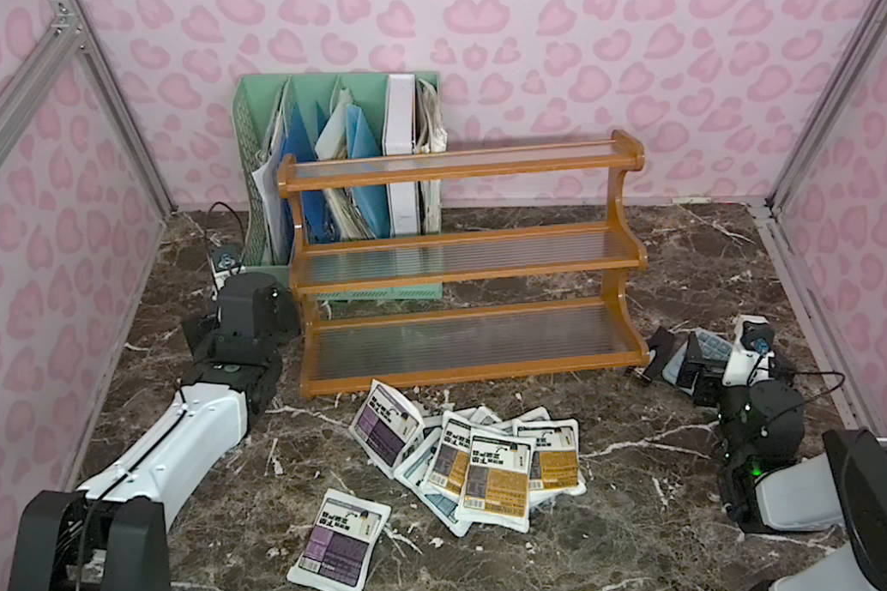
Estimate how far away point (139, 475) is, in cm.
48.4
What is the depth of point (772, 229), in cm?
122.3
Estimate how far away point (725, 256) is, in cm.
115.4
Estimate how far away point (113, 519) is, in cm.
43.6
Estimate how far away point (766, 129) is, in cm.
114.9
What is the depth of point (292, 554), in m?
0.837
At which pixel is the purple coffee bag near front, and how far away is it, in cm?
(338, 551), 82.8 cm
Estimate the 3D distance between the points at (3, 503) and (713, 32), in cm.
121.0
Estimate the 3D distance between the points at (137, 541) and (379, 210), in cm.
67.3
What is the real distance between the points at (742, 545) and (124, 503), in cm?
75.8
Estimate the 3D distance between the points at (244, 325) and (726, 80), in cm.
87.4
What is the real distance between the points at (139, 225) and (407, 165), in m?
0.576
